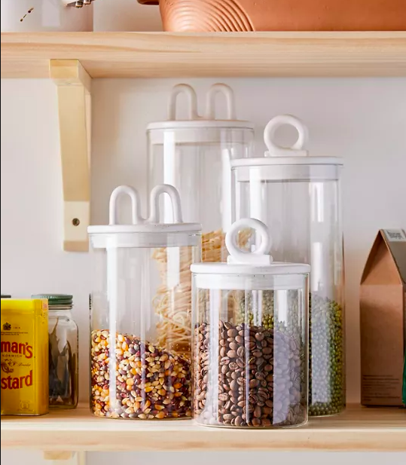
**Could a parallel gripper set to 2.9 inches close around the glass spice jar @ column 251, row 338? Write 1 for yes and 0 for no.**
0

**Determine the physical width of the jar filled with corn kernels @ column 143, row 312. No need to be exact.**
3 inches

**Find the depth of the jar filled with corn kernels @ column 143, row 312. No need to be exact.**
41 inches

**Please estimate the real-world length of the white jar lid @ column 246, row 263, taking its longest visible dimension. No need to be exact.**
4 inches

**how long is the wooden shelf bracket @ column 74, row 148 actually, not in the image
No need to be exact.**
7 inches

**What length does the glass spice jar @ column 251, row 338 have? No need to be exact.**
7 inches

**What depth would a depth sensor at the camera report for the glass spice jar @ column 251, row 338? No need to be exact.**
39 inches

